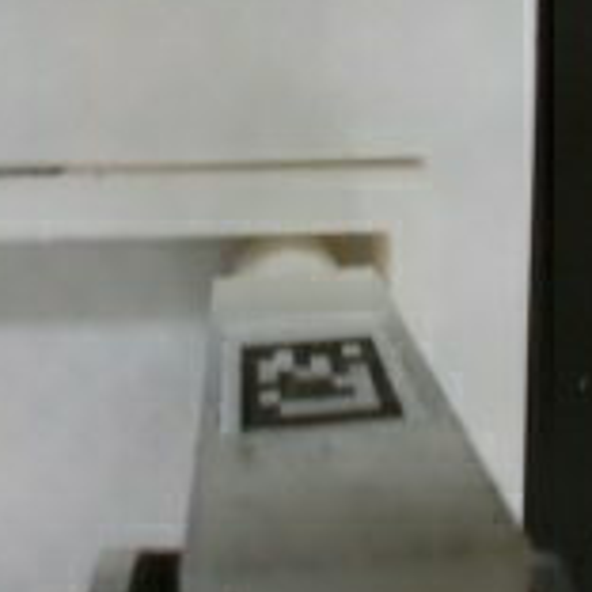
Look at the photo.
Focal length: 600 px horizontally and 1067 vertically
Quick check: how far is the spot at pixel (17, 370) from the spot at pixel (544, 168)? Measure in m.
About 0.128 m apart.
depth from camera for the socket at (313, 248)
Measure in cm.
About 12.0 cm.
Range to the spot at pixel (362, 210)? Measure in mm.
114 mm from the camera.
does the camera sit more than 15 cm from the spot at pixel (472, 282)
no
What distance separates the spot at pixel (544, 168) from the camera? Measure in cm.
It's 14.3 cm away.
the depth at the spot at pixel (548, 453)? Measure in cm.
Around 15.2 cm.
